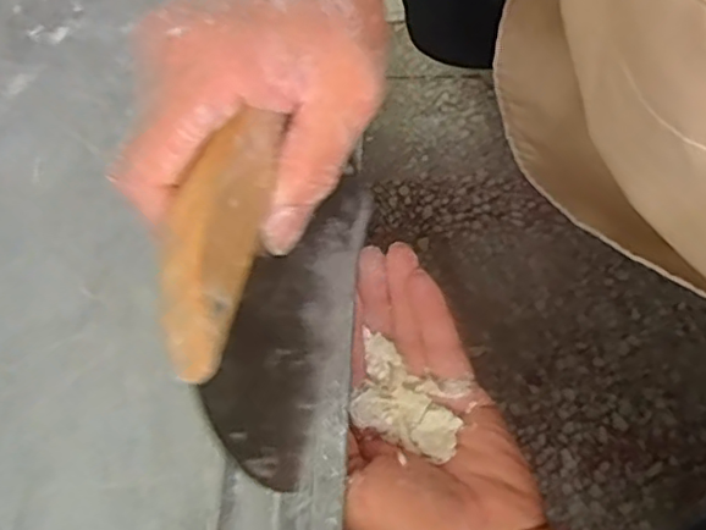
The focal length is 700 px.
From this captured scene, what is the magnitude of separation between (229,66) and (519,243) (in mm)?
492

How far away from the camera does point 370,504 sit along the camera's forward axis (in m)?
0.300

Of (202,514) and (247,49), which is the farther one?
(202,514)

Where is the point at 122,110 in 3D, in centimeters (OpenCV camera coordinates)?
(-13.6, -9.1, 41.6)

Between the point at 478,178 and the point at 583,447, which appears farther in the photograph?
the point at 478,178

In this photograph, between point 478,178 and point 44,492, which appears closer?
point 44,492

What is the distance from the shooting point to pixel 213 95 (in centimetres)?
21.7

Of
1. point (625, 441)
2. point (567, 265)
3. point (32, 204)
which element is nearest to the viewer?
point (32, 204)

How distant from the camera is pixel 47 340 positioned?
14.12 inches

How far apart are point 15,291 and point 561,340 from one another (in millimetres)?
450

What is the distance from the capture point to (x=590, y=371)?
614 millimetres

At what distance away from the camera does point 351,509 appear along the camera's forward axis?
30.3cm

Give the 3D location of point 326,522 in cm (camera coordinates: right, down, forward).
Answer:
(-1.1, 10.9, 29.7)

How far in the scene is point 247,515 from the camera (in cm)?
32.0

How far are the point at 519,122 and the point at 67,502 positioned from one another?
30.0 cm

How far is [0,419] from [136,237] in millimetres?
112

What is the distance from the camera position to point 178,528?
1.046 feet

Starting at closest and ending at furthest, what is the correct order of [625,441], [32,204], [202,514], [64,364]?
[202,514] → [64,364] → [32,204] → [625,441]

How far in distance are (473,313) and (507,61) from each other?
288mm

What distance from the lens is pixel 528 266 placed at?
656 mm

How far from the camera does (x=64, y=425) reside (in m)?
0.340

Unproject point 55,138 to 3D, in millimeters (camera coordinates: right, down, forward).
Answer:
(-174, -74, 411)

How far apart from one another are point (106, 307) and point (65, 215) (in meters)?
0.063
